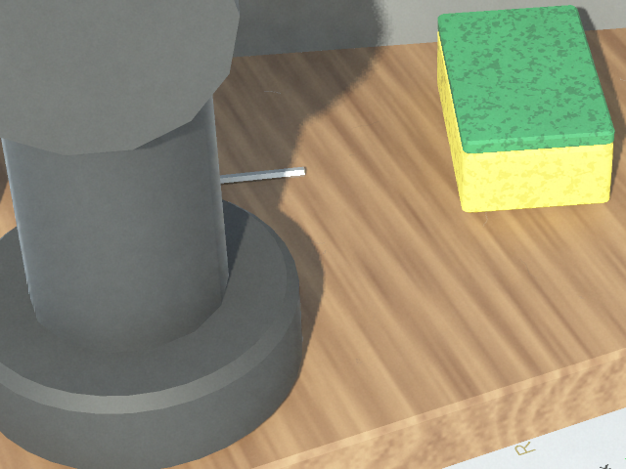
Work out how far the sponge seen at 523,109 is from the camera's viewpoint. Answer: approximately 72.1 cm
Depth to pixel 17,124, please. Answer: approximately 55.0 cm
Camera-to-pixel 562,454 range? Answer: approximately 151.4 cm
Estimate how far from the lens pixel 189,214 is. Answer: approximately 60.7 cm
